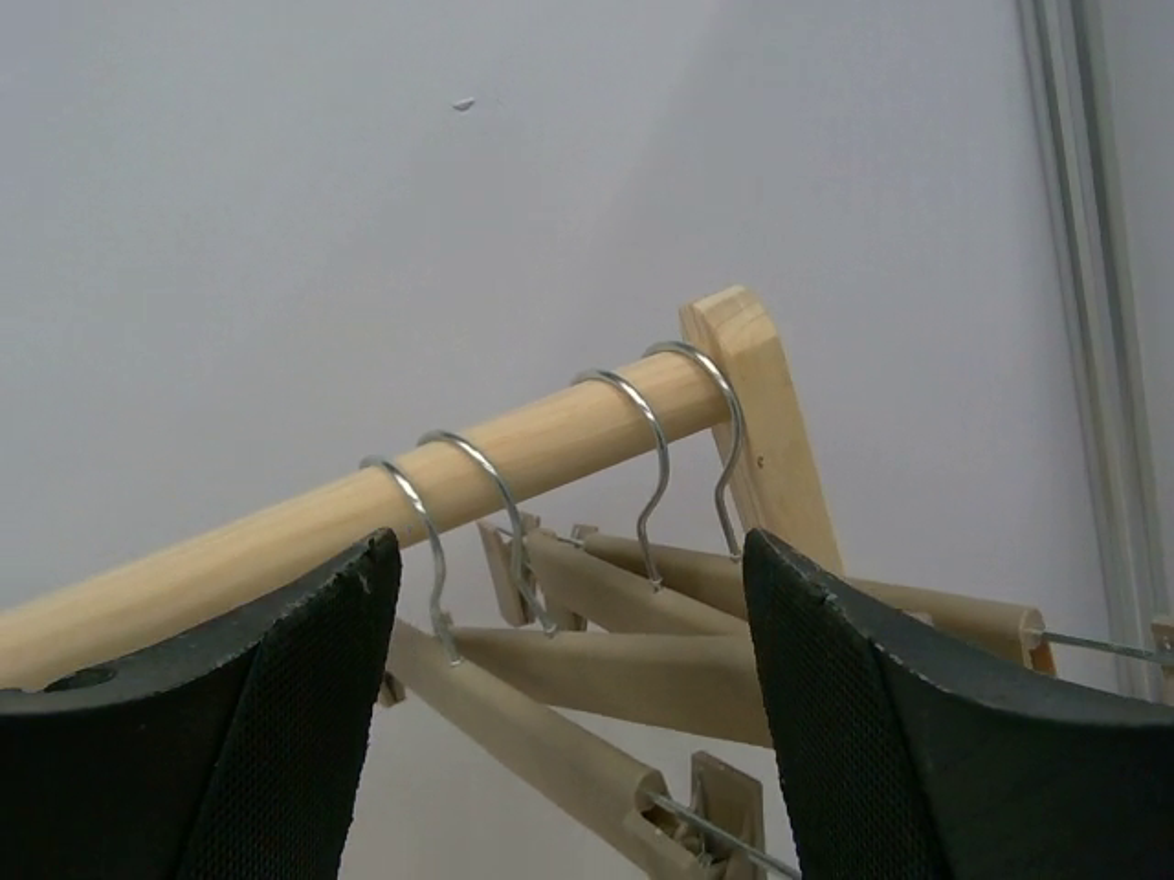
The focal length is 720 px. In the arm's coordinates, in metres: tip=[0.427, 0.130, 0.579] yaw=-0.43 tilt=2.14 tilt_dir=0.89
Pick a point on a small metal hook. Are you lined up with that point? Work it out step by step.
Small metal hook: pixel (674, 347)
Where the gripper would land if lowered straight down: (671, 792)
Offset right in the image ~ 0.040 m
Offset up in the image ~ 0.082 m
Image right, in the arm's axes = (cos(yaw), sin(yaw)) = (cos(-0.43), sin(-0.43)) = (0.909, -0.417)
Image up, in the arm's axes = (-sin(yaw), cos(yaw)) = (0.417, 0.909)
Move = offset right * image right + offset up * image up = 0.040 * (0.909, -0.417) + 0.082 * (0.417, 0.909) = (0.071, 0.058) m
Target = tip + move = (0.427, 0.130) + (0.071, 0.058) = (0.498, 0.188) m
Length of the move = sqrt(0.071**2 + 0.058**2) = 0.092 m
Lined up (within 0.02 m)? 0.092 >= 0.02, so no
